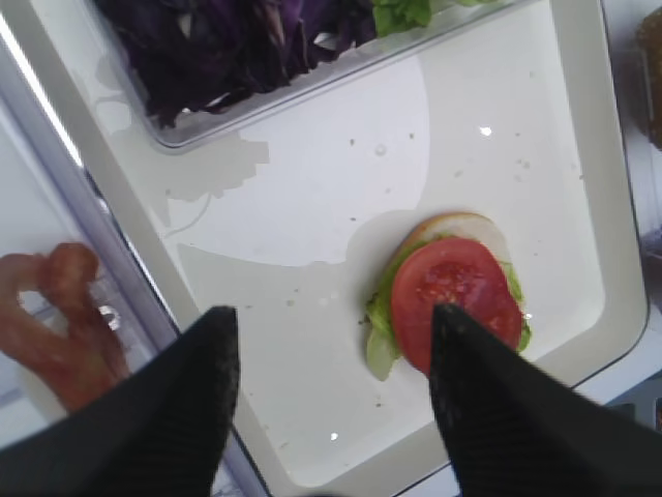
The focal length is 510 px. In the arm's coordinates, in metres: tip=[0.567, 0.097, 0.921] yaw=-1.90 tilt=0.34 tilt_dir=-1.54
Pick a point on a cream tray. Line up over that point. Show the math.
Cream tray: at (310, 258)
Spot straight below the gripper: (242, 215)
Offset right in the picture: about 0.034 m
Offset up in the picture: about -0.025 m
Picture right, in the arm's axes = (cos(yaw), sin(yaw)) = (cos(-1.90), sin(-1.90)) = (-0.323, -0.946)
Picture up, in the arm's axes = (-sin(yaw), cos(yaw)) = (0.946, -0.323)
Move = offset right * picture right + offset up * picture up = 0.034 * (-0.323, -0.946) + (-0.025) * (0.946, -0.323) = (-0.035, -0.024) m
Goal = tip + move = (0.567, 0.097) + (-0.035, -0.024) = (0.532, 0.073) m
Distance to move = sqrt((-0.035)^2 + (-0.024)^2) = 0.042 m
Lined up before moving (within 0.02 m)? 0.042 >= 0.02, so no
